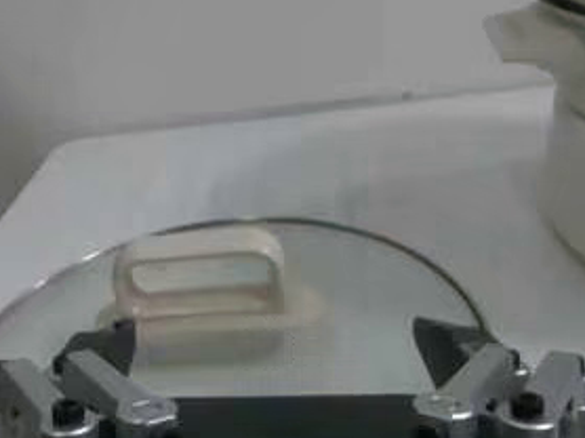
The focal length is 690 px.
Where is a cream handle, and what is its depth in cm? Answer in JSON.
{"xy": [207, 287], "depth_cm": 35.6}
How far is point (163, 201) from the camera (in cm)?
55.7
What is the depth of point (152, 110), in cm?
72.3
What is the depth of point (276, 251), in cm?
33.8
